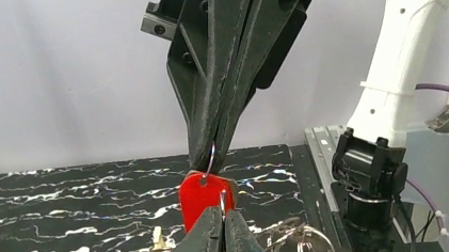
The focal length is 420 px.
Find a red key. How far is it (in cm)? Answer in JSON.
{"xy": [201, 189], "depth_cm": 17.4}
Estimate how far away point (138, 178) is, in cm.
78.4
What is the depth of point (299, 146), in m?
0.846
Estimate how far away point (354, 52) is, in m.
0.775
